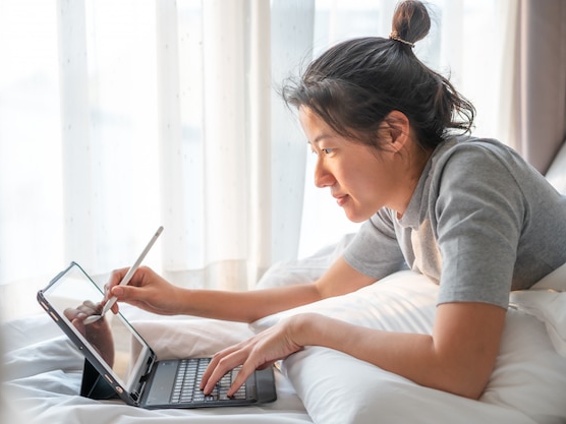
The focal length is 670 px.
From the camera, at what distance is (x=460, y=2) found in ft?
6.36

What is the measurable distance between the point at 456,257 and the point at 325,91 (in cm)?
34

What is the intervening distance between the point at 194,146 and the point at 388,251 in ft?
2.11

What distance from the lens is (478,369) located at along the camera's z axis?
90 cm

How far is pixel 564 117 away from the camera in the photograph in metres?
1.93

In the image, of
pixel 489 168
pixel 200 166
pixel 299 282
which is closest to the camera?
pixel 489 168

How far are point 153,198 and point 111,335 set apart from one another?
71cm

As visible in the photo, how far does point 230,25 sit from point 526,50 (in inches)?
33.6

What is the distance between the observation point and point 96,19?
1559 mm

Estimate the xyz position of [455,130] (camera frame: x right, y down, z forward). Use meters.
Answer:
(0.33, -0.16, 1.27)

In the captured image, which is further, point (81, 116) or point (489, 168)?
point (81, 116)

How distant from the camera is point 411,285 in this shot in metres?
1.21

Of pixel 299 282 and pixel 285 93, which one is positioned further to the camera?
pixel 299 282

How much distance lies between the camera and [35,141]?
154cm

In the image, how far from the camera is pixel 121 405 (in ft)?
3.04

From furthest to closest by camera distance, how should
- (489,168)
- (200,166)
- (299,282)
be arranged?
(200,166) → (299,282) → (489,168)

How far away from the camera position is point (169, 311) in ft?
4.07

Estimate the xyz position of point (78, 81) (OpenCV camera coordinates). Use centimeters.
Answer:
(-47, -30, 155)

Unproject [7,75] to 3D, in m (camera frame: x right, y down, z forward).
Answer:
(-0.61, -0.30, 1.47)

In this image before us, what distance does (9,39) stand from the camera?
57.5 inches

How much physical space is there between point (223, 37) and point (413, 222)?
82cm

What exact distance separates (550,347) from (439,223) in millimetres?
232
